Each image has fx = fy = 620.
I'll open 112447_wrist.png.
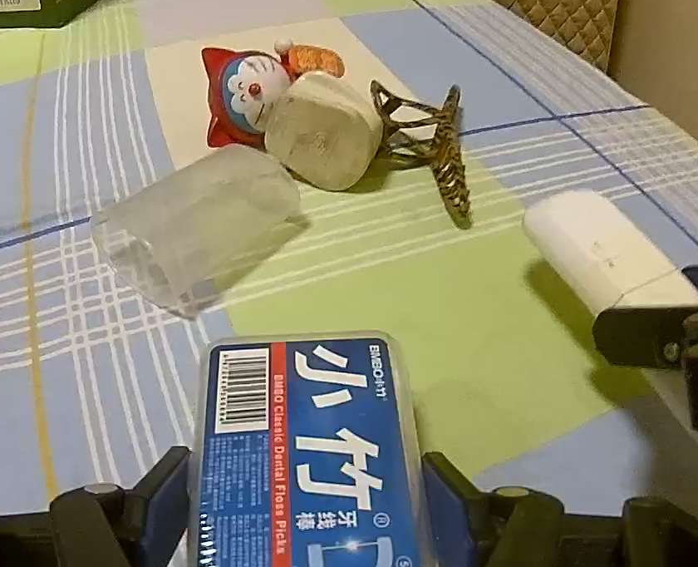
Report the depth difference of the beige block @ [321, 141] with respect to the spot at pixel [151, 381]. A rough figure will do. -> Looks like 67 millimetres.
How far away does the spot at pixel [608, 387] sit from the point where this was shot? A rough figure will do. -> Close to 213 millimetres.
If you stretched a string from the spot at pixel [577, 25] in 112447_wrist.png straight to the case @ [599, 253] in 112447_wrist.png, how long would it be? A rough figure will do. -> roughly 731 millimetres
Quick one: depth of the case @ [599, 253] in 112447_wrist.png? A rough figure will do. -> That's 203 millimetres.
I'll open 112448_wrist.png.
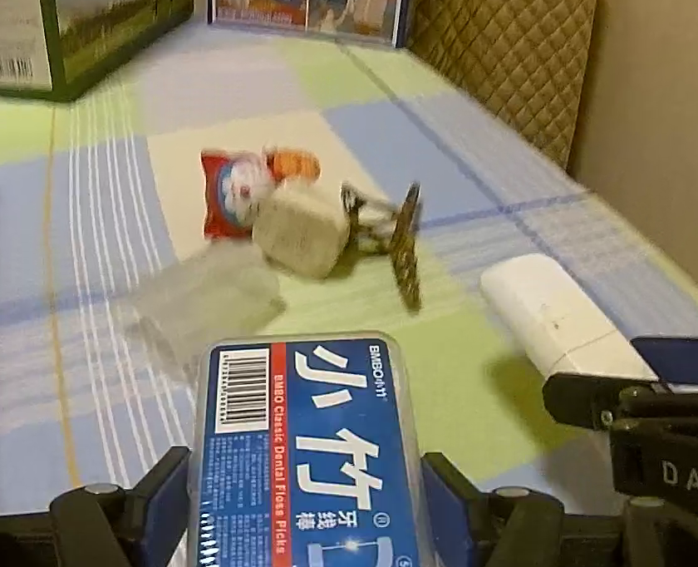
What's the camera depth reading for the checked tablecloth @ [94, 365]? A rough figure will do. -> About 287 millimetres.
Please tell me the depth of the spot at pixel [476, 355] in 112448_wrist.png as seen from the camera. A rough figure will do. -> Somewhere near 316 millimetres.
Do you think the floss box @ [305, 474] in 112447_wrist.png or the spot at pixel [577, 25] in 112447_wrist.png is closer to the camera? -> Going with the floss box @ [305, 474] in 112447_wrist.png.
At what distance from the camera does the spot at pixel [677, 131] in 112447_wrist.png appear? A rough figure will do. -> Maybe 355 millimetres.
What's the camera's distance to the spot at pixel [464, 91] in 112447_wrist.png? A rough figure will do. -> Approximately 364 millimetres.
